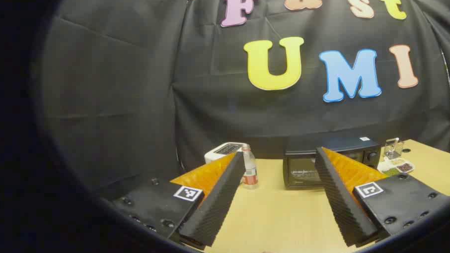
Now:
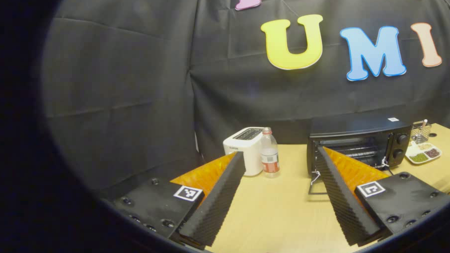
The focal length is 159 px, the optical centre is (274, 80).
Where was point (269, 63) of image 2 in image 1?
[250, 83]
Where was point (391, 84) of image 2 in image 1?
[365, 105]
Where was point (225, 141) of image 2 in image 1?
[206, 154]
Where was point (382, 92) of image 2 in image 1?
[357, 112]
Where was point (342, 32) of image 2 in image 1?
[321, 55]
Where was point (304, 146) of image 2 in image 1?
[281, 162]
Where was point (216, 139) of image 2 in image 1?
[197, 152]
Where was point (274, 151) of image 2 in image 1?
[252, 165]
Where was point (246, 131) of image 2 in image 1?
[226, 146]
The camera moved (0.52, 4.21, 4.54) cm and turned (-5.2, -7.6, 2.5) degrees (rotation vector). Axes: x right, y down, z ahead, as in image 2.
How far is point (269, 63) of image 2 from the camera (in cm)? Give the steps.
In image 1: (250, 83)
Lens distortion: small
Without the rotation = (250, 83) rotated by (5.2, 7.6, -2.5) degrees = (271, 69)
Parallax in y = 69 - 63 = 6 px, too small to triangulate
Depth by eye ≈ 88.6 cm
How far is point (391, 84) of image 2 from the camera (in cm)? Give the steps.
In image 1: (365, 105)
Lens distortion: too large to triangulate
Depth by eye ≈ 70.4 cm
